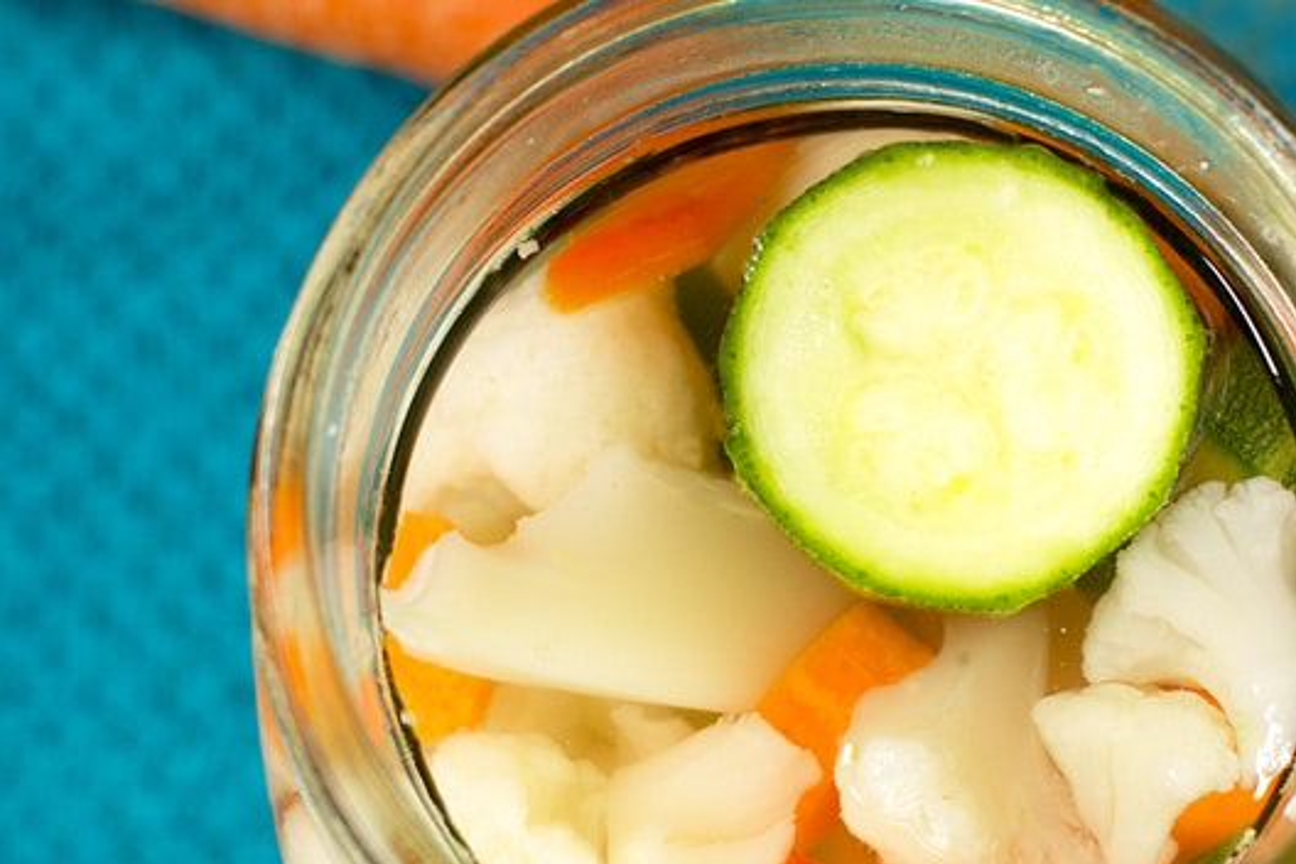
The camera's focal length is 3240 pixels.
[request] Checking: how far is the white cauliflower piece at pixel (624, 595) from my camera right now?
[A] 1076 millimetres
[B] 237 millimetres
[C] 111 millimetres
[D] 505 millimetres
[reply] [B] 237 millimetres
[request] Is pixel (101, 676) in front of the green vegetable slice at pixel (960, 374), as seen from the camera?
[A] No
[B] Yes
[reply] [A] No
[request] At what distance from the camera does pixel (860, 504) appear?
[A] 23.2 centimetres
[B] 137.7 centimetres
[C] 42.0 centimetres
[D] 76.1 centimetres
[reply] [A] 23.2 centimetres
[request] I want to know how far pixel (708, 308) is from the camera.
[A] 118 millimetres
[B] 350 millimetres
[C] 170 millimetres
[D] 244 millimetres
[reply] [D] 244 millimetres
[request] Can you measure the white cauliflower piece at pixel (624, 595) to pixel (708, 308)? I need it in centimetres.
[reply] 2.3 centimetres.
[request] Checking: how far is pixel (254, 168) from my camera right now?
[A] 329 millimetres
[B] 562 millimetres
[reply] [A] 329 millimetres
